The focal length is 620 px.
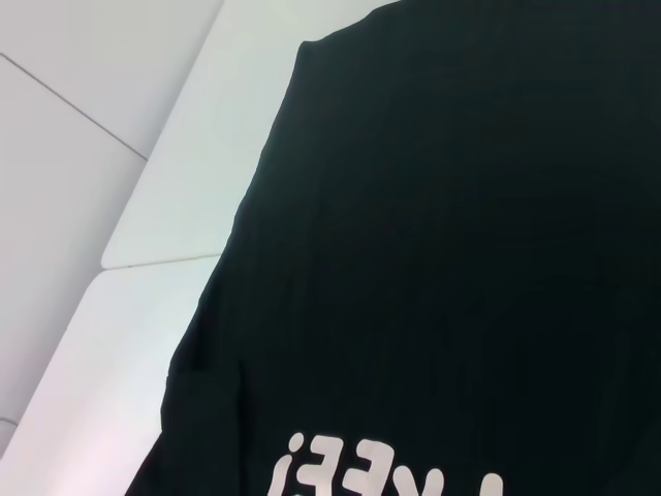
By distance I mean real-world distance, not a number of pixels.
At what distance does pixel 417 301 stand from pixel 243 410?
0.163m

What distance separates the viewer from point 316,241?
52.4cm

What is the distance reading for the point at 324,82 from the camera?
64.9 centimetres

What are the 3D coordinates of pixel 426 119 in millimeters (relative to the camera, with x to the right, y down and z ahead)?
(74, -108, 514)

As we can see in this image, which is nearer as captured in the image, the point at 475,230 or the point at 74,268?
the point at 475,230

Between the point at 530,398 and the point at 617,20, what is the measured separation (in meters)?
0.273

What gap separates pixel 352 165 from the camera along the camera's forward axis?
1.792 ft

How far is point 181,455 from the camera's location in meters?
0.489

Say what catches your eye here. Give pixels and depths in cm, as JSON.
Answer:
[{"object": "shirt", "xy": [466, 208], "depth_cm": 43.8}]

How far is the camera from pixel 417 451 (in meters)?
0.368

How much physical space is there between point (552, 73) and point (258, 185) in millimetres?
295

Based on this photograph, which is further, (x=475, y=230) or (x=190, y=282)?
(x=190, y=282)

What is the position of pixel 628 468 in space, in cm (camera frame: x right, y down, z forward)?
(13.6, 10.1, 29.4)

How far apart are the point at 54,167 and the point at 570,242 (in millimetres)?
652

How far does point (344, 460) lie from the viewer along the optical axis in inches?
15.63

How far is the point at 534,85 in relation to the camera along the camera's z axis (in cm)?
45.6

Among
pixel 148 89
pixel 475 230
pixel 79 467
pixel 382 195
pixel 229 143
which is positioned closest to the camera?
pixel 475 230

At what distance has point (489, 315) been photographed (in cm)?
38.3
